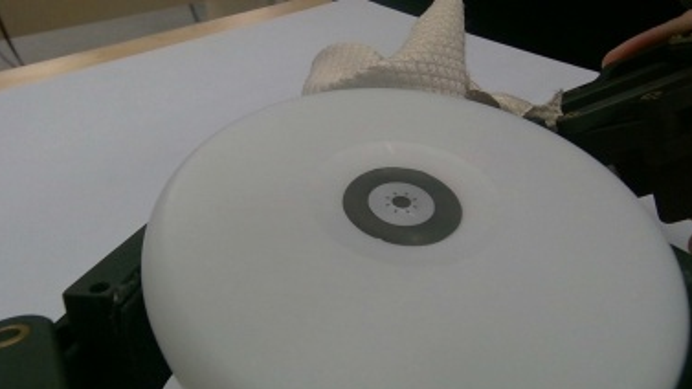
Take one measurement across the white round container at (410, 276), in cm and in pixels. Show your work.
Physical size ≈ 8.4 cm
Edge pixels: (142, 265), (676, 265)
Apparent size = 676 − 142 = 534 px
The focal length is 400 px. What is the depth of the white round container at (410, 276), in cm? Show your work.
Depth = focal length × physical size / apparent size = 400 × 8.4 / 534 = 6.3 cm
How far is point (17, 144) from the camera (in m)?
0.278
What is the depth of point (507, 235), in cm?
6.5
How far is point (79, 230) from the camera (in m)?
0.223
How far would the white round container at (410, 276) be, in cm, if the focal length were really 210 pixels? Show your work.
Depth = focal length × physical size / apparent size = 210 × 8.4 / 534 = 3.3 cm
